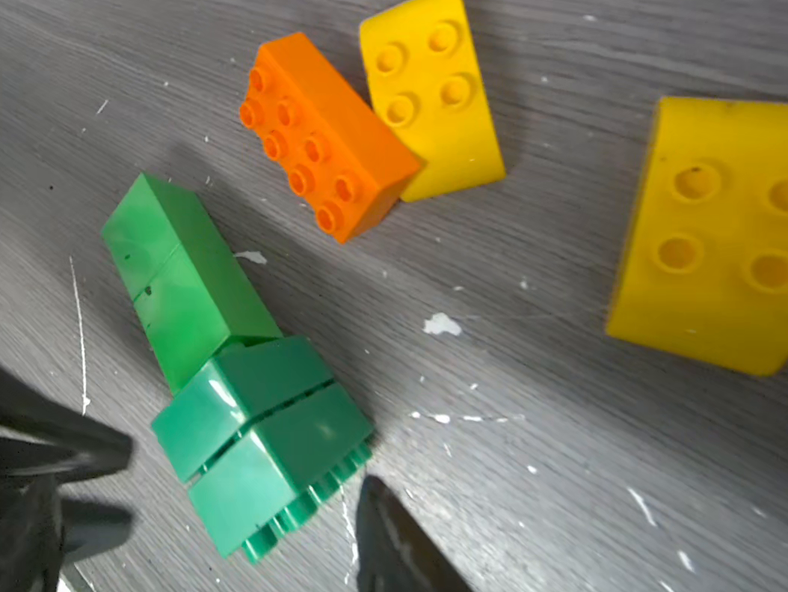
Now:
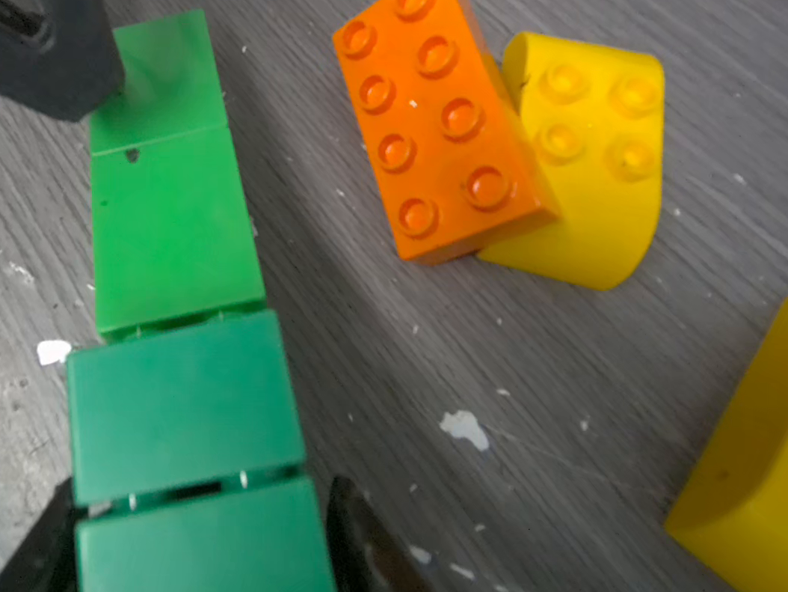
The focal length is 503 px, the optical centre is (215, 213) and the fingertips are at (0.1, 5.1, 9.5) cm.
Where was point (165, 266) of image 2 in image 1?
[188, 343]
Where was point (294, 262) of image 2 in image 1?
[294, 267]
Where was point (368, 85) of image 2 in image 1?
[268, 143]
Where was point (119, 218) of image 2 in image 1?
[158, 329]
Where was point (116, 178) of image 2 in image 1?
[147, 308]
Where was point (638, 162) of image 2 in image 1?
[460, 89]
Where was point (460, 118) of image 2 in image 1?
[317, 147]
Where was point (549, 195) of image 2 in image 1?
[401, 159]
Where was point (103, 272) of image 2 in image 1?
[163, 359]
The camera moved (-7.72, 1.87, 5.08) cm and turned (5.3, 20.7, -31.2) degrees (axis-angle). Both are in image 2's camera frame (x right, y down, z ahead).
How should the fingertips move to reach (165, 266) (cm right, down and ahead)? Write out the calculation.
Match in image 1: (188, 343)
Lens distortion: small
Corrected for the turn = (188, 343) rotated by (-5.3, -20.7, 31.2) degrees = (-91, 319)
Parallax in x = -91 - 165 = -256 px
Pixels from centre = -91 - 215 = -306 px
Depth = (focal length * move right - pixels from centre * move ahead) / parallax = (503 * (-7.72) - (-306) * 5.08) / (-256) = (-3883.16 - (-1554.48)) / (-256) = -2328.68 / (-256) = 9.1 cm
Right of the camera = (x - centre x) * depth / focal length = (165 - 215) * 9.1 / 503 = -0.9 cm
Down from the camera = (y - centre y) * depth / focal length = (266 - 213) * 9.1 / 503 = 1.0 cm
From the fingertips = (right, down, depth) - fingertips = (-0.9, 1.0, 9.1) - (0.1, 5.1, 9.5) = (-1.0, -4.1, -0.4) cm
Between the fingers? no
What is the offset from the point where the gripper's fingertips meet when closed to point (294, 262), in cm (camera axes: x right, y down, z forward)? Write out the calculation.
Match in image 1: (294, 267)
Lens distortion: small
Corrected for the turn = (294, 267) rotated by (-5.3, -20.7, 31.2) degrees = (65, 299)
Parallax in x = 65 - 294 = -229 px
Pixels from centre = 65 - 215 = -150 px
Depth = (focal length * move right - pixels from centre * move ahead) / parallax = (503 * (-7.72) - (-150) * 5.08) / (-229) = (-3883.16 - (-762)) / (-229) = -3121.16 / (-229) = 13.6 cm
Right of the camera = (x - centre x) * depth / focal length = (294 - 215) * 13.6 / 503 = 2.1 cm
Down from the camera = (y - centre y) * depth / focal length = (262 - 213) * 13.6 / 503 = 1.3 cm
From the fingertips = (right, down, depth) - fingertips = (2.1, 1.3, 13.6) - (0.1, 5.1, 9.5) = (2.0, -3.8, 4.1) cm
Between the fingers? no
